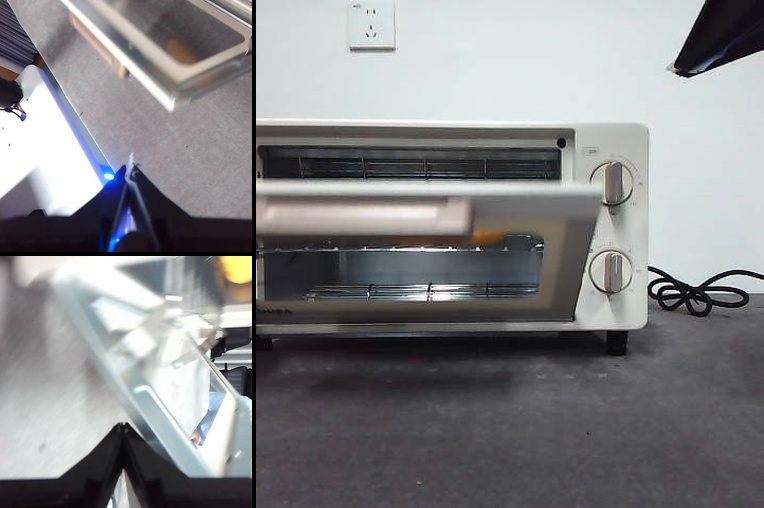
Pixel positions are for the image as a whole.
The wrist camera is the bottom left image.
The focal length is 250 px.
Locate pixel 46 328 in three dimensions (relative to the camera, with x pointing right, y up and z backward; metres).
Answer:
(-0.062, 0.042, -0.191)

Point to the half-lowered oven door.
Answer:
(162, 386)

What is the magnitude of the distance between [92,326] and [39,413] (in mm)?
80

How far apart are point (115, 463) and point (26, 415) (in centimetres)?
10.6

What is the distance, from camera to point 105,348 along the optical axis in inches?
6.16

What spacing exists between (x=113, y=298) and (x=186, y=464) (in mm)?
144

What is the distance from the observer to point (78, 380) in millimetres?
230

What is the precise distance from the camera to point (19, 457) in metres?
0.173

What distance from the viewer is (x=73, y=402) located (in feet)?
0.733

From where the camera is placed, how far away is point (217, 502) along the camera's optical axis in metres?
0.052

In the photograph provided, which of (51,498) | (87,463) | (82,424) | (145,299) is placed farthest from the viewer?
(145,299)

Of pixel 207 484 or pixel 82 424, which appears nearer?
pixel 207 484

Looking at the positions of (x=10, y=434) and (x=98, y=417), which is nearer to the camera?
(x=10, y=434)

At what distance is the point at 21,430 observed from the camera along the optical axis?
17.3cm

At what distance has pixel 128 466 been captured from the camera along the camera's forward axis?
0.103 metres

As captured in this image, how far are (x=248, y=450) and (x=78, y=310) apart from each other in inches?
10.59

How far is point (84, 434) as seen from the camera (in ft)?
0.791

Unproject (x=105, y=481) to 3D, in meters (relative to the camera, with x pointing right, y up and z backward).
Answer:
(-0.007, -0.031, -0.078)
